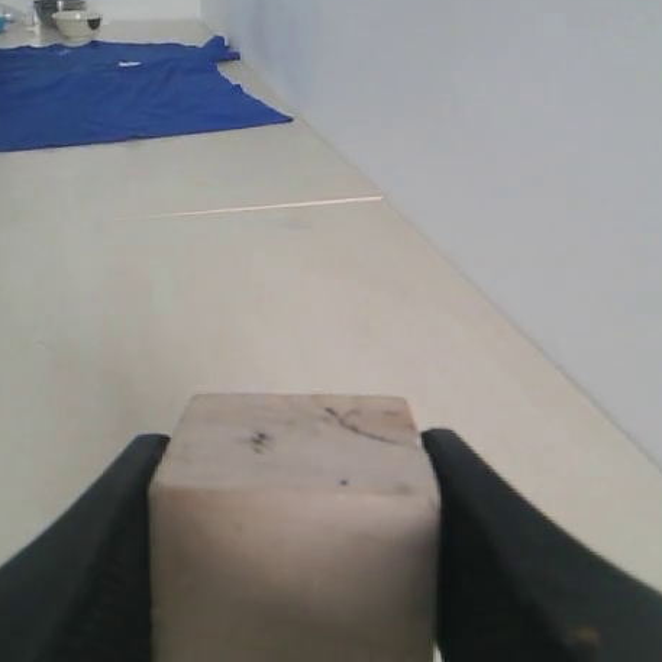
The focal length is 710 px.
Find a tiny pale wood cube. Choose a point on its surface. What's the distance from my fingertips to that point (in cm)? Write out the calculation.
Where the fingertips would meet: pixel (295, 488), depth ≈ 12.0 cm
Tiny pale wood cube: pixel (296, 503), depth ≈ 10.2 cm
Forward = object depth - fingertip depth = 10.2 - 12.0 = -1.8 cm
Right of the fingertips ≈ 0.0 cm
Down from the fingertips ≈ -0.3 cm
Distance = sqrt(forward^2 + right^2 + down^2) = sqrt((-1.8)^2 + 0.0^2 + (-0.3)^2) = 1.8 cm
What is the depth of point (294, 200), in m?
0.936
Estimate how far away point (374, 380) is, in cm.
60.6
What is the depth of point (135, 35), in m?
1.840
